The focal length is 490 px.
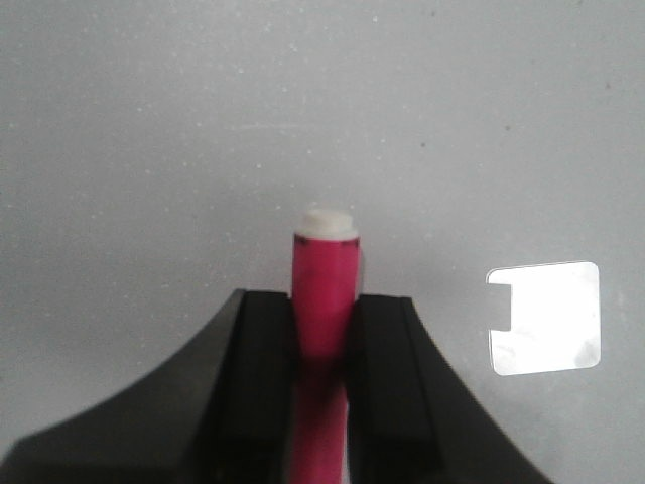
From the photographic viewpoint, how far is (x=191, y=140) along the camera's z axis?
0.125 m

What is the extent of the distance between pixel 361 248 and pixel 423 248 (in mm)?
16

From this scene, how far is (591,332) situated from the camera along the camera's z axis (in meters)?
0.132

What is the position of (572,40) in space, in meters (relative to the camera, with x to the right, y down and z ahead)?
(0.061, -0.044, 0.122)

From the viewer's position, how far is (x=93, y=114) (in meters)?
0.124

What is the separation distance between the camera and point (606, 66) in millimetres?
123

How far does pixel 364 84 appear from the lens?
0.403ft

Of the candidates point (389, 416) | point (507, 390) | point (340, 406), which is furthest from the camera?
point (507, 390)

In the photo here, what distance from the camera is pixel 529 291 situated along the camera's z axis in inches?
5.15

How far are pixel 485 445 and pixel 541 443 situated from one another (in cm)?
8.1

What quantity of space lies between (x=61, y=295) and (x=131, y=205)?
1.20 inches

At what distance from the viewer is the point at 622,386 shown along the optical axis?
13.5cm

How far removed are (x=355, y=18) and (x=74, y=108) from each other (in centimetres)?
7.3

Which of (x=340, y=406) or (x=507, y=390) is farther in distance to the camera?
(x=507, y=390)

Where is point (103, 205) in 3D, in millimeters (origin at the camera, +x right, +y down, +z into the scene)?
(-56, -4, 127)

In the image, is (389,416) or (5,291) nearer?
(389,416)

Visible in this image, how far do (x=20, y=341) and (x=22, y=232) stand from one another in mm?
29

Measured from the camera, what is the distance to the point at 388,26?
0.397ft

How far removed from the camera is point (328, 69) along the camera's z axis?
0.122 m

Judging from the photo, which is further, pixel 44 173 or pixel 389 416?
pixel 44 173

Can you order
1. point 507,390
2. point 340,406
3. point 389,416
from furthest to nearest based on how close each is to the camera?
point 507,390 > point 340,406 > point 389,416

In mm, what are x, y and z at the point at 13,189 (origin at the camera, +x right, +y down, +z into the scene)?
(-78, -8, 126)

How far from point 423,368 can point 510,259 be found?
5.5 cm
